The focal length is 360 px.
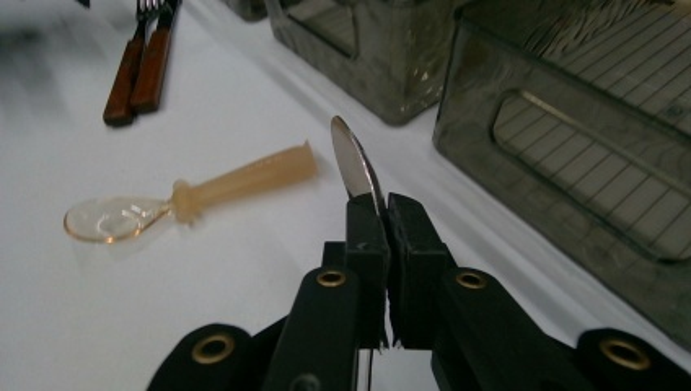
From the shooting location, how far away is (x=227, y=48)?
0.935ft

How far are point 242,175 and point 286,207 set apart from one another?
1.15 inches

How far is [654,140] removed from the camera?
106mm

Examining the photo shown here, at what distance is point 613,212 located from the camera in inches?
6.71

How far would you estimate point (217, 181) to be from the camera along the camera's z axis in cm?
19.0

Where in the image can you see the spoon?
[188, 199]

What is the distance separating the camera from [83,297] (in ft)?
0.553

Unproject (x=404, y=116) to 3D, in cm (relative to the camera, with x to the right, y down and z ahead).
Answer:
(3.6, -4.7, 21.2)

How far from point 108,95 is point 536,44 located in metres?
0.296

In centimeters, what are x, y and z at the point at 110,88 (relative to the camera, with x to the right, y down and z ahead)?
(-17.8, -8.1, 26.6)

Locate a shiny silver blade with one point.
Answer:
[351,166]

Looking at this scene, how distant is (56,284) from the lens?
0.174m

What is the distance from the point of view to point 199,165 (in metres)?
0.212

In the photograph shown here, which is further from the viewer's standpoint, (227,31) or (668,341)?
(227,31)

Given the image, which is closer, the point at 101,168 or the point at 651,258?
the point at 651,258

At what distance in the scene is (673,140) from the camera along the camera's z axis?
0.102 meters

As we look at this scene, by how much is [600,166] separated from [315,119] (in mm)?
164

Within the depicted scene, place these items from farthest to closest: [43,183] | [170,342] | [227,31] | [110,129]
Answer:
[227,31] → [110,129] → [43,183] → [170,342]

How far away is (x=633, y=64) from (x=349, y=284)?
27.5 cm
